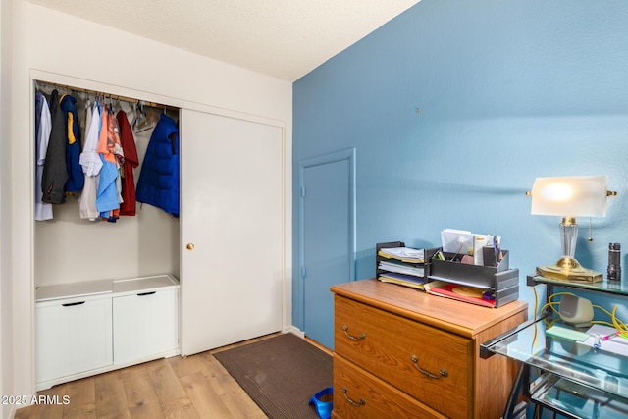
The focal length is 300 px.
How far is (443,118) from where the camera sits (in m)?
1.72

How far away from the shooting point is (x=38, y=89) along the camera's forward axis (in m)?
2.17

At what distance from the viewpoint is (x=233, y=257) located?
269 centimetres

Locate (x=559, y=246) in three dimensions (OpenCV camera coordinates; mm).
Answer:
(1055, 160, 1279)

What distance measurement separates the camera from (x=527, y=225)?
4.50 ft

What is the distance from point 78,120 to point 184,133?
0.83 m

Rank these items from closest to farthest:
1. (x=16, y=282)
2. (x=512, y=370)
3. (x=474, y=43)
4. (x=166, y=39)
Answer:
(x=512, y=370) < (x=474, y=43) < (x=16, y=282) < (x=166, y=39)

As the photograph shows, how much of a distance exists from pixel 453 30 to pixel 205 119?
1.93 metres

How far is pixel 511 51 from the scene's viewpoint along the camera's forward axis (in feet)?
4.68

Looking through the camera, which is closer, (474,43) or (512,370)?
(512,370)

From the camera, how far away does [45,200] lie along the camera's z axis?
6.57ft

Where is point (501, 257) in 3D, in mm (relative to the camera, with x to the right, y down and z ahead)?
(807, 207, 1280)

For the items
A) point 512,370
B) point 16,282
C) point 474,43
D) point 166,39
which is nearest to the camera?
point 512,370

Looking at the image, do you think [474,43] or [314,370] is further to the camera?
[314,370]

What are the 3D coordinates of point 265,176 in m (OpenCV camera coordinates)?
(-0.47, -0.32, 2.88)

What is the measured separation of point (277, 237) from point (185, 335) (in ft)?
3.73

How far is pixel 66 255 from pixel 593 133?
343 cm

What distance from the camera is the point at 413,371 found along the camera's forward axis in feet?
4.00

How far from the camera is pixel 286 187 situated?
299cm

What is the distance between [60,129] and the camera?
6.75 feet

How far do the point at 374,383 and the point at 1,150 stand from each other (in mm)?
2317

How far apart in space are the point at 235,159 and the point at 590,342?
2535 mm

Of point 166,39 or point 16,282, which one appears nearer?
point 16,282
